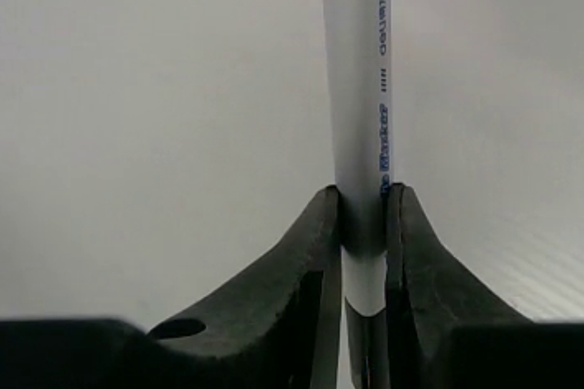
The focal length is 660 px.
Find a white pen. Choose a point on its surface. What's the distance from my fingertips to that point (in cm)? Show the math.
Where the fingertips would meet: at (368, 201), depth: about 14.9 cm
White pen: at (355, 46), depth: about 12.0 cm
Forward = object depth - fingertip depth = 12.0 - 14.9 = -2.9 cm
Right of the fingertips: about -0.1 cm
Down from the fingertips: about -3.2 cm
Straight-line distance = sqrt(forward^2 + right^2 + down^2) = sqrt((-2.9)^2 + (-0.1)^2 + (-3.2)^2) = 4.3 cm
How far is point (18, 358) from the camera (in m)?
0.033
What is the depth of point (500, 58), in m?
0.254
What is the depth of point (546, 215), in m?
0.254
